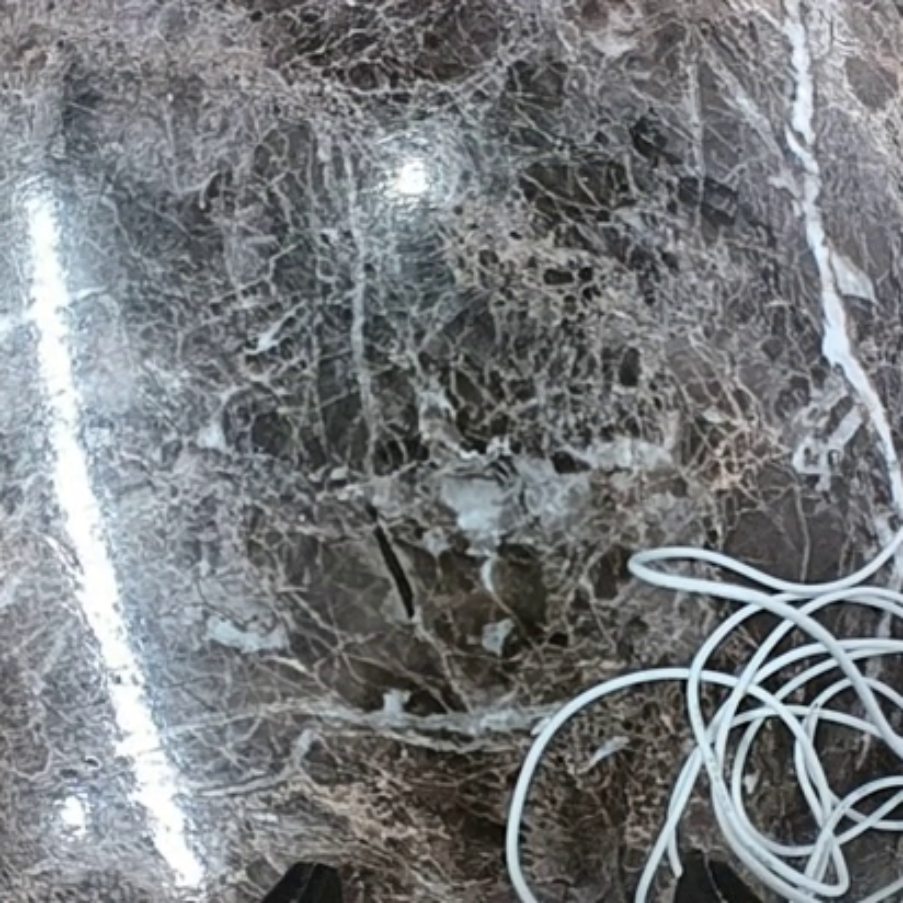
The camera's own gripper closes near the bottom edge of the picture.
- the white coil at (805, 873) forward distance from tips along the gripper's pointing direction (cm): 3
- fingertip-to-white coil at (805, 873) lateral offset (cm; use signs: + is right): 6
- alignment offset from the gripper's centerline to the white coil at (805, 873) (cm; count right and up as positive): (6, -4)
